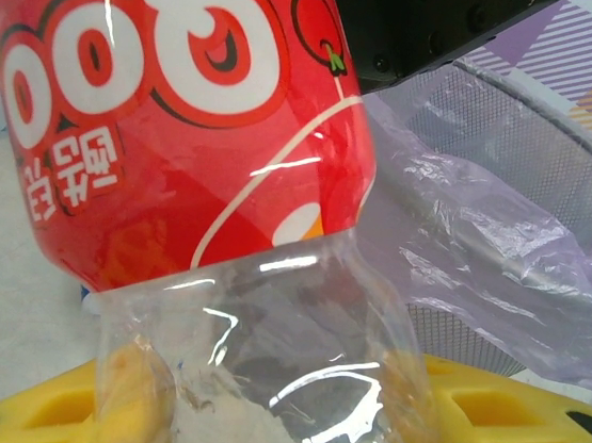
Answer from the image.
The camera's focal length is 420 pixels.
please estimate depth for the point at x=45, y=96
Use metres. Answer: 0.066 m from the camera.
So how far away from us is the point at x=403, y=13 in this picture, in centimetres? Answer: 12.5 cm.
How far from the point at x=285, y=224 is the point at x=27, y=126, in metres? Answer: They're about 0.048 m apart.
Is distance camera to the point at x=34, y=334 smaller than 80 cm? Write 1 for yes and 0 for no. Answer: 1
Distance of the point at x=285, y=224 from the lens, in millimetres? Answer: That's 74 mm.
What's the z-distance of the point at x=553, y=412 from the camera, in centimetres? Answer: 6.5 cm or so.
